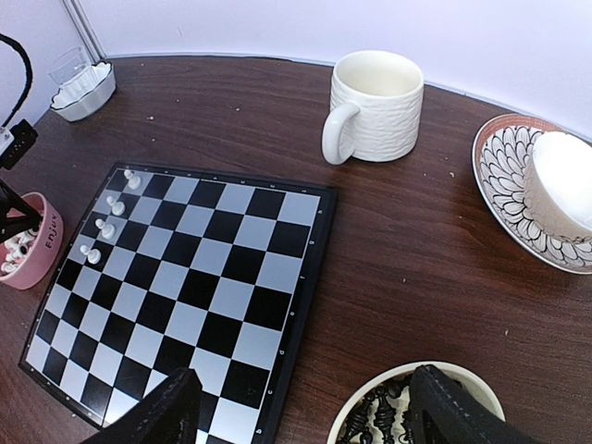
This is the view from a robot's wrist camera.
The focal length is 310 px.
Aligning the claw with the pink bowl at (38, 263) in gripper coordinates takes 313 millimeters left and 72 millimeters down.
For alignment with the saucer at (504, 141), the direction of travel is right.
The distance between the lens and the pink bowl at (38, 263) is 278 millimeters.
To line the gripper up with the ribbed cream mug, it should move 81 millimeters right and 95 millimeters up.
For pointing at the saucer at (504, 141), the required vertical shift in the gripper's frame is up.
